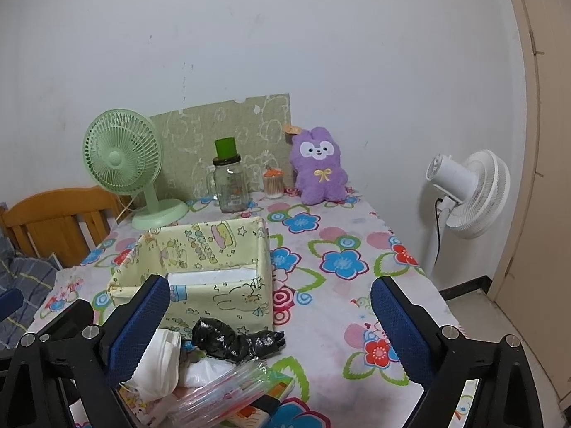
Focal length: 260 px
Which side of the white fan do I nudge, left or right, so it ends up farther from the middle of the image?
Left.
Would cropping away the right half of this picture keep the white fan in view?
No.
